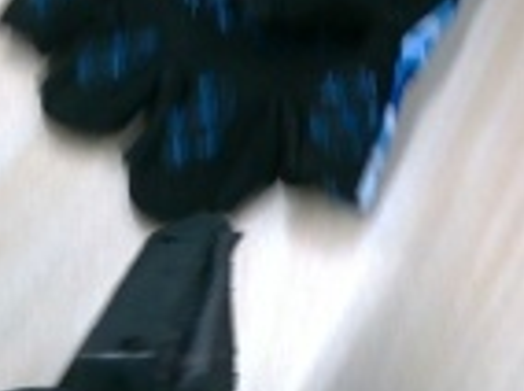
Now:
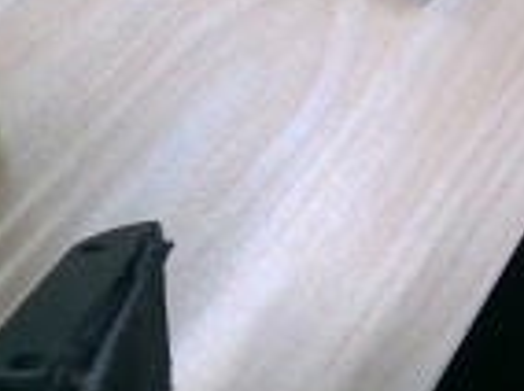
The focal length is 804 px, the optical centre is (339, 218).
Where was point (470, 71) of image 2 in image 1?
[416, 323]
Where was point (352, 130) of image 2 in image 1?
out of view
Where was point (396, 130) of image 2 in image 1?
out of view
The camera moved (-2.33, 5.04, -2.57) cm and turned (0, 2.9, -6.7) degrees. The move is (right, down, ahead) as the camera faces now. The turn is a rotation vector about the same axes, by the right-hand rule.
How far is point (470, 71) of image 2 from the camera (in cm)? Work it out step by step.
In image 1: (416, 323)
Lens distortion: small
Without the rotation = (416, 323) rotated by (0, -2.9, 6.7) degrees = (362, 329)
Shift in y = 329 - 71 = 258 px
Pixels from centre = 329 - 218 = 111 px
Depth = (focal length * move down - pixels from centre * move ahead) / shift = (804 * 5.04 - 111 * (-2.57)) / 258 = (4052.16 - (-285.27)) / 258 = 4337.43 / 258 = 16.8 cm
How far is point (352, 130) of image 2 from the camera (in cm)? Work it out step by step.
In image 1: out of view, so can't triangulate
Depth: about 15.6 cm
